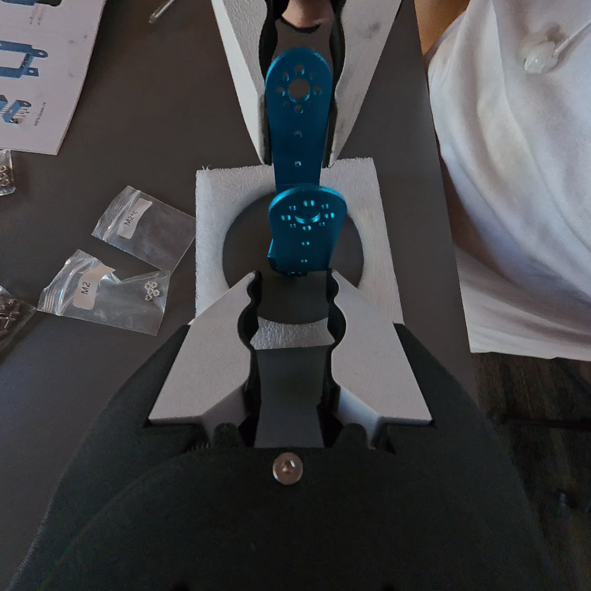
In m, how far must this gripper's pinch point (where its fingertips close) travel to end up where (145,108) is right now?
0.176

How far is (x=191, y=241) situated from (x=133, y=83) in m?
0.149

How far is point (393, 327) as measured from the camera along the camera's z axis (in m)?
0.092

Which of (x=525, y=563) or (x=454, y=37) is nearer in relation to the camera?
(x=525, y=563)

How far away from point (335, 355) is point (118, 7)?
0.347 m

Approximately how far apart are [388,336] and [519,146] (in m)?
0.150

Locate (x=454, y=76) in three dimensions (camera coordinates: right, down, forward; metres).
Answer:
(0.109, -0.150, 0.170)

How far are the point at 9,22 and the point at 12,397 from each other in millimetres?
294

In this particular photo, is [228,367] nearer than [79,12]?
Yes

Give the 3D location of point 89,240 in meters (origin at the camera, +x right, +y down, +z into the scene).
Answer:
(-0.137, -0.037, 0.164)

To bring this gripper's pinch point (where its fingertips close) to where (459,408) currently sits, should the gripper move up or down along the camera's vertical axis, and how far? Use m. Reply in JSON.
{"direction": "down", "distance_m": 0.044}

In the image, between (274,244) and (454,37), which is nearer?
(274,244)

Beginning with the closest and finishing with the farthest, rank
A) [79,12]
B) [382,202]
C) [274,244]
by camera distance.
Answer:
1. [274,244]
2. [382,202]
3. [79,12]

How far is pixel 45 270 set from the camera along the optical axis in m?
0.159

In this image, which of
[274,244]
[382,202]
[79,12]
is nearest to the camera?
[274,244]

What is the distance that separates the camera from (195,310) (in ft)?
0.499

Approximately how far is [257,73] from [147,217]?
0.376ft

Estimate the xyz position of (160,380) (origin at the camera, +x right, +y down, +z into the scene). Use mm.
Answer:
(-40, 25, 73)

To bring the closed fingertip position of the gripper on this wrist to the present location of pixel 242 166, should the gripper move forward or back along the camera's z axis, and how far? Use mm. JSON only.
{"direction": "forward", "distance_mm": 25}

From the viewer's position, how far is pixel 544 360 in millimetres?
1146

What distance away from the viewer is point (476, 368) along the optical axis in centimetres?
113.2

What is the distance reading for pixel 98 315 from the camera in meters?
0.142

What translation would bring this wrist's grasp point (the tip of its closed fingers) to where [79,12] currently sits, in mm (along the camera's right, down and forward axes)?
(-175, -216, 49)

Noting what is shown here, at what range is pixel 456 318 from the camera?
152mm

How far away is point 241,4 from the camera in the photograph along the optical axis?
0.092 meters

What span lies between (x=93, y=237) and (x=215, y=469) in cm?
18.0

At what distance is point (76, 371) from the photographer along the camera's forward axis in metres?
0.145
